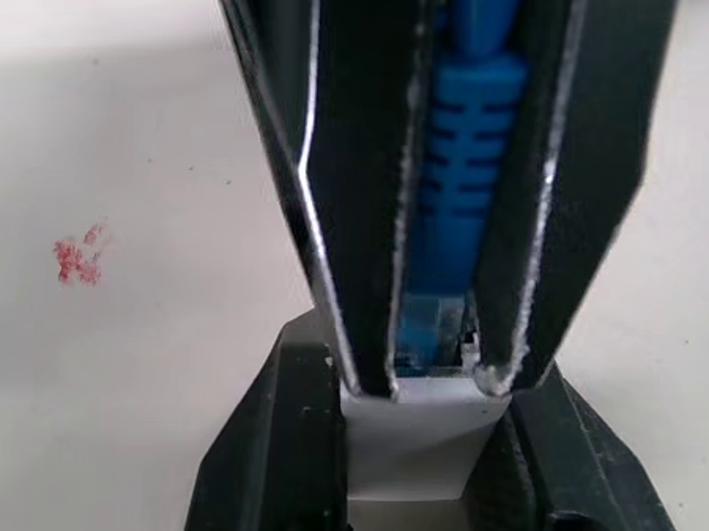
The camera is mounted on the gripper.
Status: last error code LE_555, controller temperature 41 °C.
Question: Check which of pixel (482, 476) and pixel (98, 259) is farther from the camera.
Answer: Pixel (98, 259).

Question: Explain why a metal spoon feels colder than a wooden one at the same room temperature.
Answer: Metal conducts heat away from your hand faster than wood does.

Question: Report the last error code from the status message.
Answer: The last error code is LE_555.

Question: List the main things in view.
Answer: Black gripper parts, blue cable, white boxy piece, pale surface, red smudge

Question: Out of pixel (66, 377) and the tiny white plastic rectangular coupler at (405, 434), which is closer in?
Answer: The tiny white plastic rectangular coupler at (405, 434).

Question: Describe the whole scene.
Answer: Black gripper parts reach over a pale, slightly marked surface in this close-up. A blue cable with a ribbed boot and a clear plug sits between the dark parts, next to a white boxy piece. A red smudge marks the surface on the left.

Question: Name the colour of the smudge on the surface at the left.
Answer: Red

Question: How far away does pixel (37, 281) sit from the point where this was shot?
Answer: 113 millimeters.

